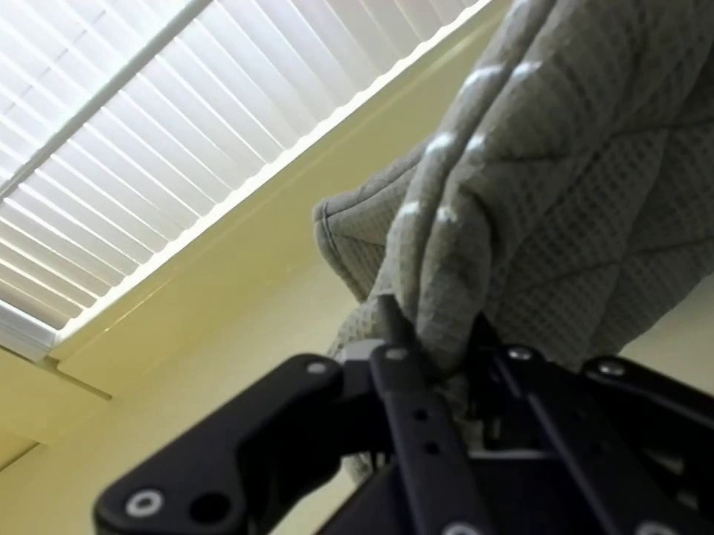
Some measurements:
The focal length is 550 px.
Distance from camera: which is greater, the spot at (664, 461) or the spot at (416, 490)? Reply in plain English.
The more distant is the spot at (664, 461).
Does the camera see the spot at (513, 487) at a greater distance than the spot at (71, 55)? (Y/N)
N
From the camera's point of view, is the spot at (118, 291) more than 200 millimeters away? (Y/N)
Y
Taking 300 millimeters as the threshold, is the spot at (337, 322) beyond it from the camera? (Y/N)
Y
